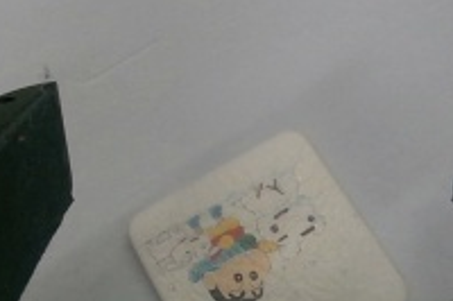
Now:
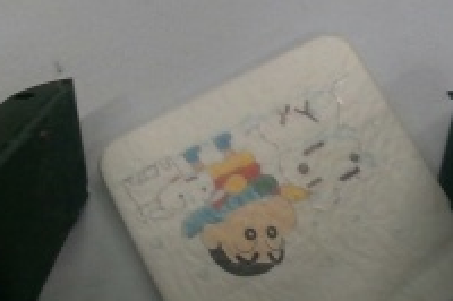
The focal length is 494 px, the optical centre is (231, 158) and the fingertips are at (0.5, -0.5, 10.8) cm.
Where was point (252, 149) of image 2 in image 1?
[237, 216]
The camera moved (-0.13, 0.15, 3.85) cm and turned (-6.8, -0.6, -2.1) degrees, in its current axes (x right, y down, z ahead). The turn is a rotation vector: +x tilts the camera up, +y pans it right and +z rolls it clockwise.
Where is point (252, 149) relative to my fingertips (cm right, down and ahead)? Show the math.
Same point in image 1: (237, 216)
Lens distortion: small
With the camera's turn undone = (237, 216) rotated by (6.8, 0.6, 2.1) degrees = (241, 157)
Disparity in x = 241 - 252 = -11 px
Pixels from centre = 241 - 231 = 10 px
Depth = (focal length · move right - pixels from centre · move ahead) / disparity = (494 · (-0.13) - 10 · 3.85) / (-11) = (-64.22 - 38.5) / (-11) = -102.72 / (-11) = 9.3 cm
Right of the camera = (x - centre x) · depth / focal length = (252 - 231) · 9.3 / 494 = 0.4 cm
Down from the camera = (y - centre y) · depth / focal length = (149 - 158) · 9.3 / 494 = -0.2 cm
Offset = (right, down, depth) - fingertips = (0.4, -0.2, 9.3) - (0.5, -0.5, 10.8) = (-0.1, 0.3, -1.5) cm
If I closed now, would that point be between the fingertips? yes
